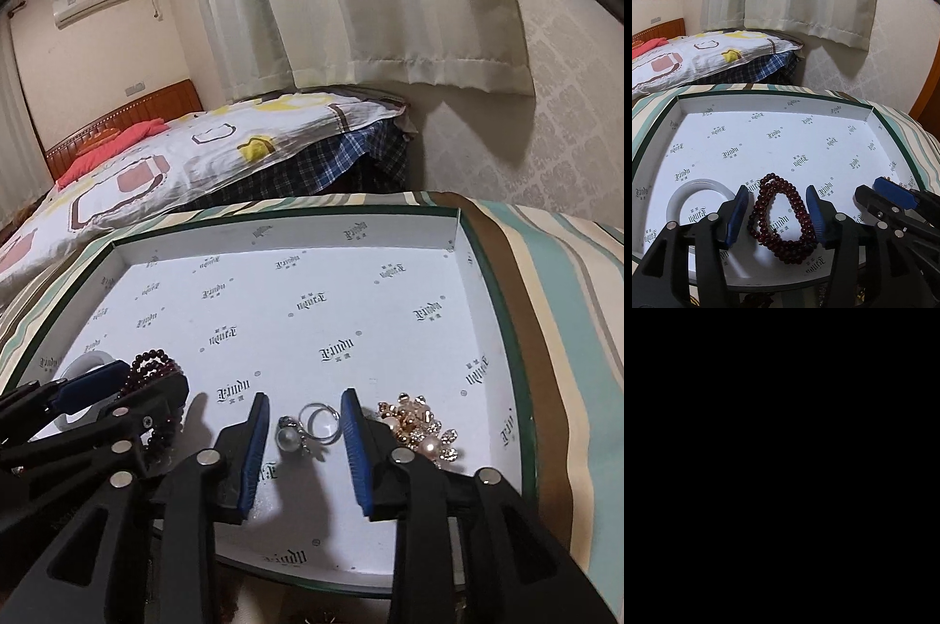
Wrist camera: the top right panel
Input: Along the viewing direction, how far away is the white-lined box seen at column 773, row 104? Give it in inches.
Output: Approximately 8.0 in
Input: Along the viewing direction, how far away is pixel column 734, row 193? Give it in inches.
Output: Approximately 4.9 in
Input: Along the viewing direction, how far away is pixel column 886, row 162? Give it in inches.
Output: Approximately 7.3 in
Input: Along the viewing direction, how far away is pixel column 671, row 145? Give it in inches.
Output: Approximately 5.6 in
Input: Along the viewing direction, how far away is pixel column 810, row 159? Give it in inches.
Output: Approximately 6.5 in
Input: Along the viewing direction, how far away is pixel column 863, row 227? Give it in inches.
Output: Approximately 2.8 in
